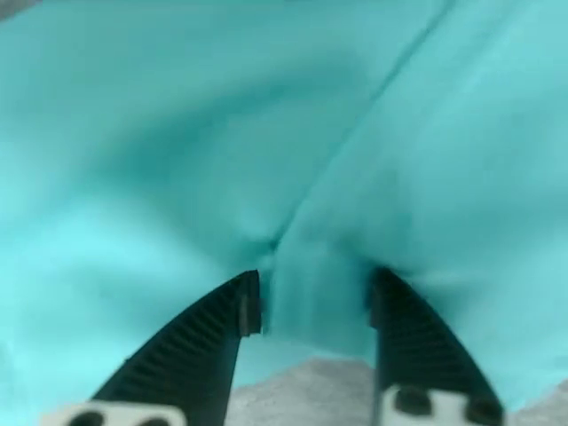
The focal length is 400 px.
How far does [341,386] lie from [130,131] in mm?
139

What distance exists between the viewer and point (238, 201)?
12.6cm

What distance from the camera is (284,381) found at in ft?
0.583

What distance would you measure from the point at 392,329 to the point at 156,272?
77 mm

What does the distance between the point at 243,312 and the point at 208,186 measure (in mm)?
40

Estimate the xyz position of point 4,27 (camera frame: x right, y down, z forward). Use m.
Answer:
(-0.075, -0.050, 0.106)

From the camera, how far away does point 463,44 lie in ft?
0.358

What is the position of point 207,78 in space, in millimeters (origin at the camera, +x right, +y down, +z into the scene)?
(-21, -37, 109)

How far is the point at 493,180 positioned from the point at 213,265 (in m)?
0.093

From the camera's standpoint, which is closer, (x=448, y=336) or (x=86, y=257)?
(x=448, y=336)

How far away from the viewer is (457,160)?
0.122 m

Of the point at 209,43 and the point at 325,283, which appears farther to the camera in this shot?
the point at 325,283

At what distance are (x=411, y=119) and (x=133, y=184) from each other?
0.277 ft

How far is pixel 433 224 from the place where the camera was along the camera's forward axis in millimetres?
130

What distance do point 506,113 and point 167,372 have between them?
0.114 m

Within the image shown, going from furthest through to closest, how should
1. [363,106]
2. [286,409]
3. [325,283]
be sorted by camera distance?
[286,409], [325,283], [363,106]

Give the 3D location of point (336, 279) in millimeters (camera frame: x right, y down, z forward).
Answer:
(19, 23, 138)

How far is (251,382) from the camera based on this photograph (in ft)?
0.560

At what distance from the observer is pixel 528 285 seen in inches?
5.51

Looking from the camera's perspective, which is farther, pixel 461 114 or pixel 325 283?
pixel 325 283

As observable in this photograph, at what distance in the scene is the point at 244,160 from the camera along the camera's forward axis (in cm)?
12.1

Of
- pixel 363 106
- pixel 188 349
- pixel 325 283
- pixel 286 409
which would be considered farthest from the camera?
pixel 286 409

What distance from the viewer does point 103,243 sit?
128mm
